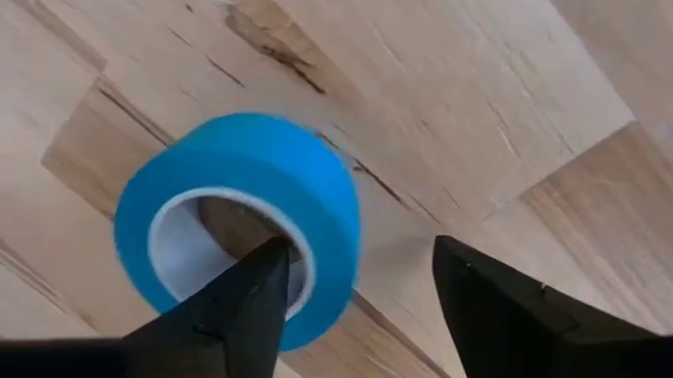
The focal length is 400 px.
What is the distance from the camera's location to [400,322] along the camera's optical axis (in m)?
0.135

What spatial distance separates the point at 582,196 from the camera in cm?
10.8

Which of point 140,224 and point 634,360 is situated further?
point 140,224

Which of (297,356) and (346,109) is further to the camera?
(297,356)

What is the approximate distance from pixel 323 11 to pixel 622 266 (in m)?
0.111

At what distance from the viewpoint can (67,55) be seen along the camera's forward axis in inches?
4.35

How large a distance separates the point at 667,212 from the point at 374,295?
0.086 meters

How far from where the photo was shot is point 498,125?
0.338ft

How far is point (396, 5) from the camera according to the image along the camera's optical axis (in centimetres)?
9.4

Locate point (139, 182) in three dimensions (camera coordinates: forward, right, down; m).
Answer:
(0.095, -0.048, -0.001)

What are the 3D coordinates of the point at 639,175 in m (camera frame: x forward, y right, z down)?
(0.104, 0.079, -0.004)

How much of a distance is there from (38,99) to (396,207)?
11.5cm

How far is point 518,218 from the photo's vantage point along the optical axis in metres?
0.113

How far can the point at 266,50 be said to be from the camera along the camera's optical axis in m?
0.103

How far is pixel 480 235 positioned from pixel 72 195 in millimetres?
134

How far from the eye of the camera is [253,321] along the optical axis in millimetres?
71

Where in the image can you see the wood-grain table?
[516,74]

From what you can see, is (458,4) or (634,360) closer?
(634,360)

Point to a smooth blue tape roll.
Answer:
[252, 208]
